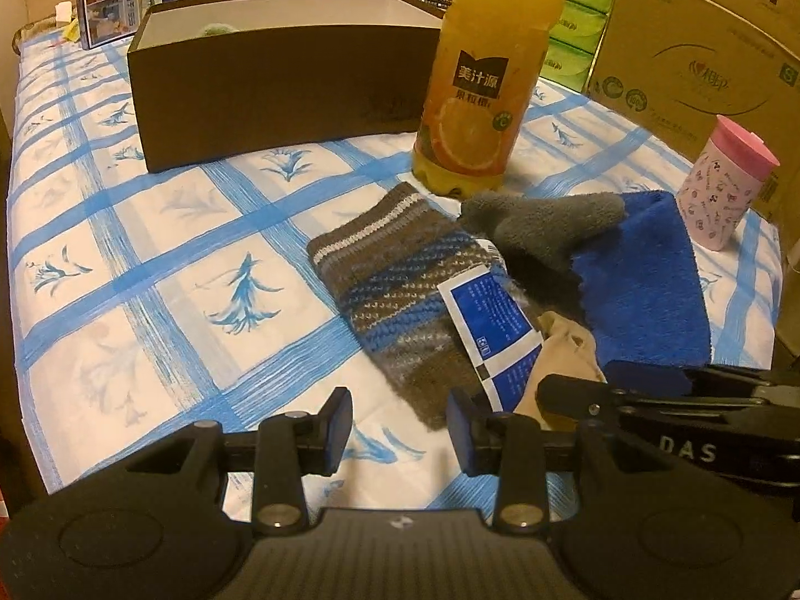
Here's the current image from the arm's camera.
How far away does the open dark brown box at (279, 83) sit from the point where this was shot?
About 30.9 centimeters

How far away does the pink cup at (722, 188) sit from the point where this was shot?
About 33.7 centimeters

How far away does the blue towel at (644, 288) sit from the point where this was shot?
About 24.2 centimeters

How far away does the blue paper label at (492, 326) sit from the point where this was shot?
About 21.1 centimeters

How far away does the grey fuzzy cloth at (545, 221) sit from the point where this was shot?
About 24.0 centimeters

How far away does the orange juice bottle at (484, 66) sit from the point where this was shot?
About 26.4 centimeters

